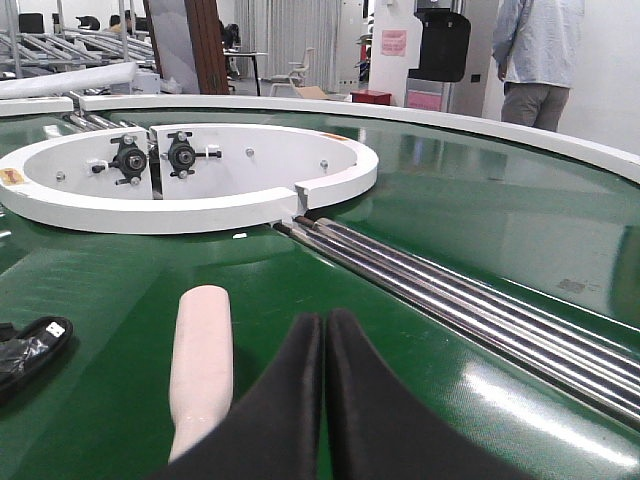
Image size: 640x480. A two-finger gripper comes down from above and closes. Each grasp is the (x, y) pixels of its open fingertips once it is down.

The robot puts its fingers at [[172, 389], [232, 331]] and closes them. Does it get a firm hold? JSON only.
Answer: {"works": false, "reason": "too_narrow"}

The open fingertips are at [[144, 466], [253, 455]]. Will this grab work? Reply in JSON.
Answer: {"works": false, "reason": "off_balance"}

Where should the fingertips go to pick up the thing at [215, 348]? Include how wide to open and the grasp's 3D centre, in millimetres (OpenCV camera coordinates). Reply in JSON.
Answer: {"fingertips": [[156, 390], [250, 379]], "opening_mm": 61, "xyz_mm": [-77, 108, 332]}

